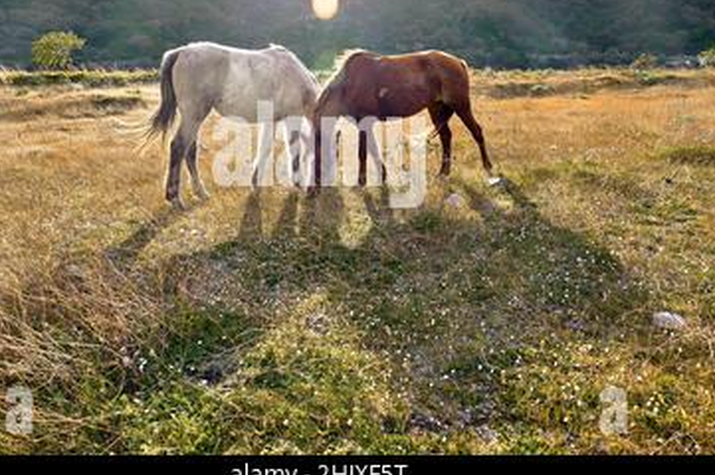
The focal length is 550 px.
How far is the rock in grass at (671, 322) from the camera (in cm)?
541.8
